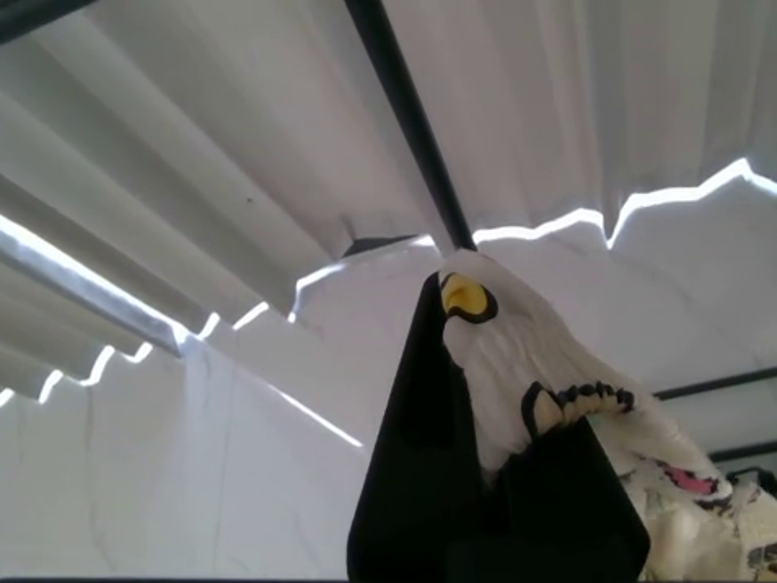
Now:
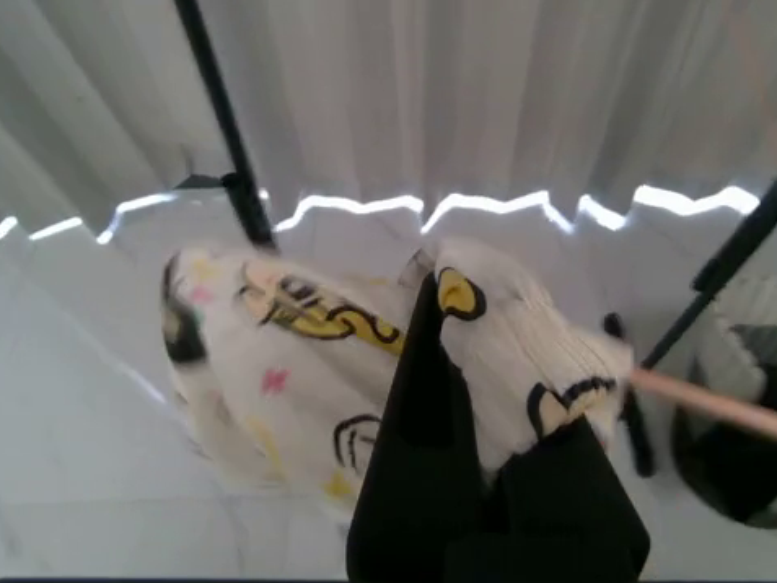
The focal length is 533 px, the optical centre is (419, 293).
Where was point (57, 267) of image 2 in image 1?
[260, 356]
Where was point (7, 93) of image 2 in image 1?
[192, 213]
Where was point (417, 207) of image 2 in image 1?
[595, 218]
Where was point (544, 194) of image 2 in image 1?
[743, 162]
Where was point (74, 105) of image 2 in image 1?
[245, 205]
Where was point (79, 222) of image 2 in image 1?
[266, 306]
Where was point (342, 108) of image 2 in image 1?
[498, 135]
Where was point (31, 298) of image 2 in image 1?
[246, 390]
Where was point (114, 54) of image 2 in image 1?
[271, 149]
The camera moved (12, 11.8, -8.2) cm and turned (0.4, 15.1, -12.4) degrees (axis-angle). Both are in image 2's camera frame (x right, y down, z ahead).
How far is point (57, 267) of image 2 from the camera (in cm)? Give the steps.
In image 1: (260, 356)
Lens distortion: small
With the camera's turn undone = (260, 356) rotated by (-0.4, -15.1, 12.4) degrees = (78, 311)
Shift in y = 311 - 267 = 44 px
Pixels from centre = 311 - 293 = 18 px
Depth = (focal length * move down - pixels from centre * move ahead) / shift = (533 * 11.8 - 18 * (-8.2)) / 44 = (6289.4 - (-147.6)) / 44 = 6437 / 44 = 146.3 cm
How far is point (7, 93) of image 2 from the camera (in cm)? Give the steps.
In image 1: (192, 213)
Lens distortion: too large to triangulate
Estimated depth: about 116.8 cm
